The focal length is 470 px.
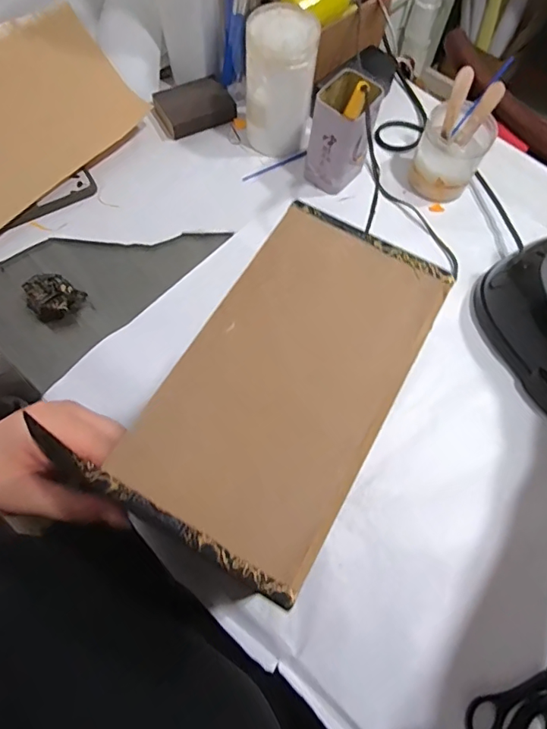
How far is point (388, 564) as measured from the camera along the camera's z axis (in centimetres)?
45.6

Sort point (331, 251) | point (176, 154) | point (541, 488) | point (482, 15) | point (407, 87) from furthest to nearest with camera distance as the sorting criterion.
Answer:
point (482, 15)
point (407, 87)
point (176, 154)
point (541, 488)
point (331, 251)

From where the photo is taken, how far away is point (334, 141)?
0.572 m

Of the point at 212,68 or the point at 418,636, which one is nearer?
the point at 418,636

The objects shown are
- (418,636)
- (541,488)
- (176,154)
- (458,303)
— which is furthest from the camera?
(176,154)

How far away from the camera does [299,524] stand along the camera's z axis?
21.6cm

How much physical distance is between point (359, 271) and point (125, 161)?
0.508 metres

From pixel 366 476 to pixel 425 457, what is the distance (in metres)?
0.071

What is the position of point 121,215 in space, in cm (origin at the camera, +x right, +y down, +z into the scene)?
(-19.7, -19.3, 60.8)

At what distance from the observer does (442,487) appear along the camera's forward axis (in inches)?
19.26

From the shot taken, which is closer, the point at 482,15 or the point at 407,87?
the point at 407,87

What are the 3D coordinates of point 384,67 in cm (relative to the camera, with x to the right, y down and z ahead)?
(16.3, -43.8, 70.7)

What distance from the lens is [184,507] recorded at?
218 mm

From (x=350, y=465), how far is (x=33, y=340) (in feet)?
1.457

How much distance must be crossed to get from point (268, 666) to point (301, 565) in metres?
0.273

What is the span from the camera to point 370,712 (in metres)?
0.400

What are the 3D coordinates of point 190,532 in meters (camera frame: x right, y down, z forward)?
(-0.038, 0.077, 0.214)

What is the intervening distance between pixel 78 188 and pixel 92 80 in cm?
16.0

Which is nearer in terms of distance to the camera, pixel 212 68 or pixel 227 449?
pixel 227 449

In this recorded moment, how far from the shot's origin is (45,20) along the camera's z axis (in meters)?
0.625

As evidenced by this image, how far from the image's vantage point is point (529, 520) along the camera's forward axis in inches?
18.63

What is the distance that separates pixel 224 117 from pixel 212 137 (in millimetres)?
37

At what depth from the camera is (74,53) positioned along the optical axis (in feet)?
2.060
